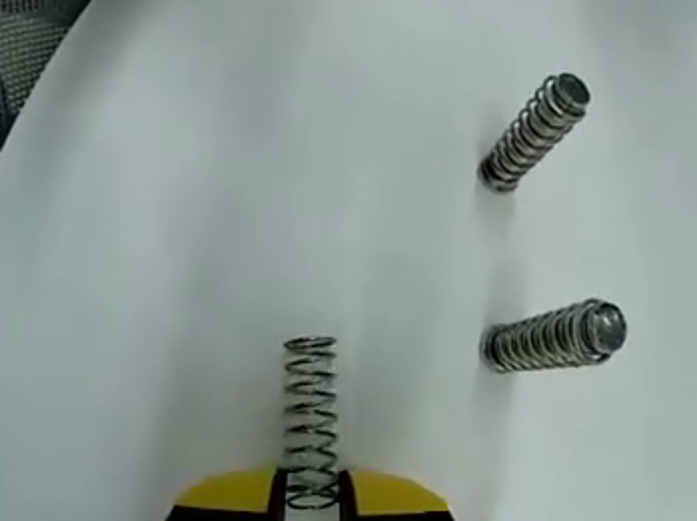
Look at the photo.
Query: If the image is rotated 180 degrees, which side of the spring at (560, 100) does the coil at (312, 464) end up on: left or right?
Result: Right.
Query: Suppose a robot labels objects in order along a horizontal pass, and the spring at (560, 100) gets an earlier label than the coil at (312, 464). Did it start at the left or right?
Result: Right.
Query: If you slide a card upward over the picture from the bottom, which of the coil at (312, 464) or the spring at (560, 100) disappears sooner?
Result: The coil.
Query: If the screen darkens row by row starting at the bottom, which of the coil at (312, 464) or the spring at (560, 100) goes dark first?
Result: The coil.
